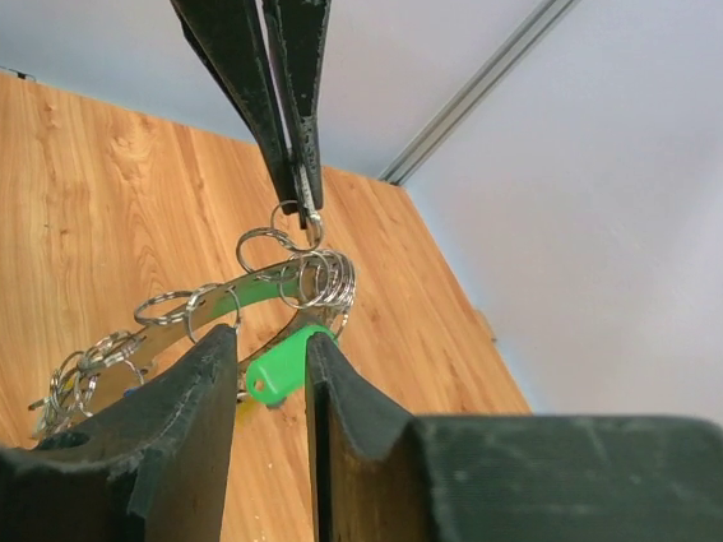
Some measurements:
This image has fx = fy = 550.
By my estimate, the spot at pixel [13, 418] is 0.346 m from the camera.
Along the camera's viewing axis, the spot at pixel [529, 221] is 0.856 m out.
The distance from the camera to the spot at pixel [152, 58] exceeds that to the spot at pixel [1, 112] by 0.163 m.
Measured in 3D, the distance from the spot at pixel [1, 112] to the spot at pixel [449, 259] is 0.684 m.
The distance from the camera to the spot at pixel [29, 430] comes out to 0.350 m.
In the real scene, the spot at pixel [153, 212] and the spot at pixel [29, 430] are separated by 0.269 m, point to point.
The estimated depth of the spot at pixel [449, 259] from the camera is 0.945 m.
